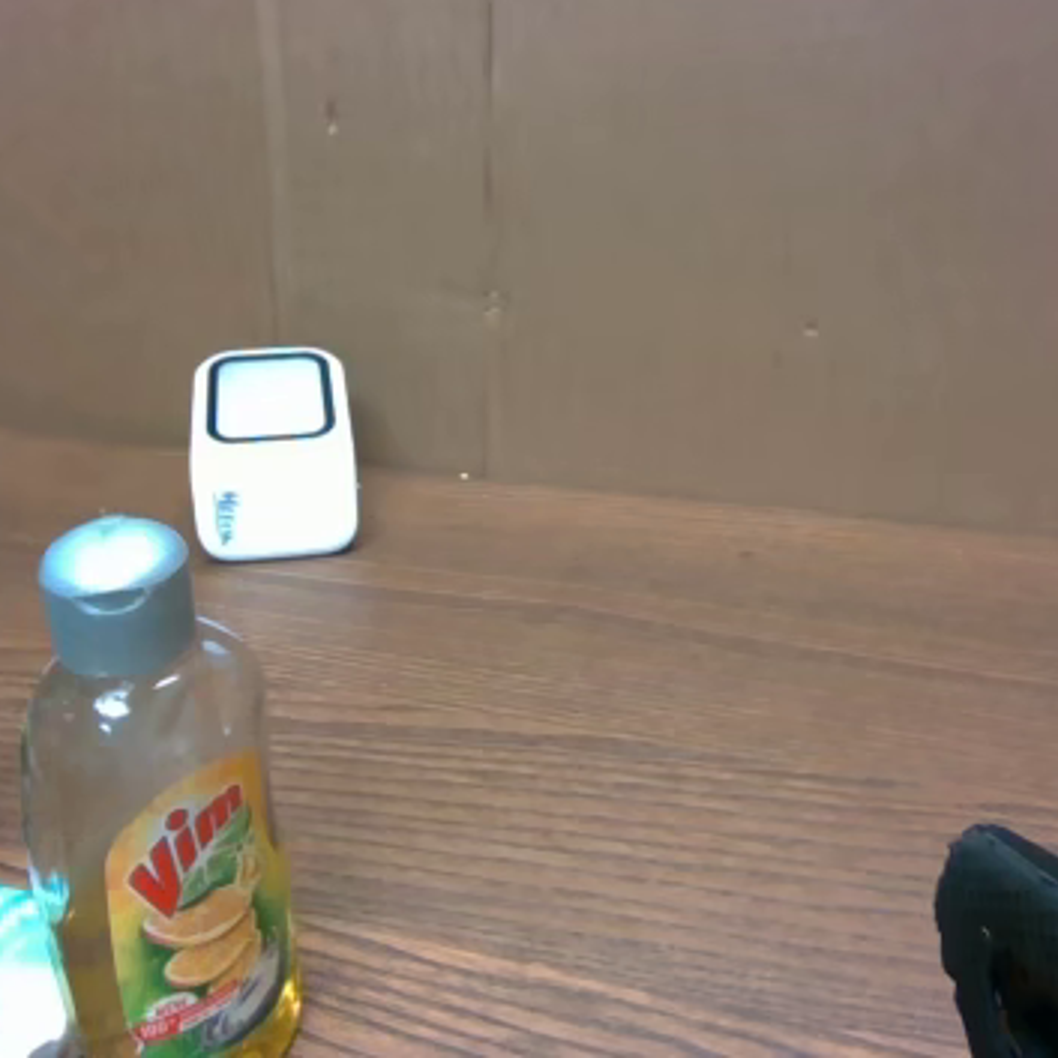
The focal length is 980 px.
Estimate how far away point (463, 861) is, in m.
0.348
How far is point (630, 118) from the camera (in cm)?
54.2
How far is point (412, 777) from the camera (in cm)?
38.8
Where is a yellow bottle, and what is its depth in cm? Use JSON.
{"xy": [160, 876], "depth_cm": 22.8}
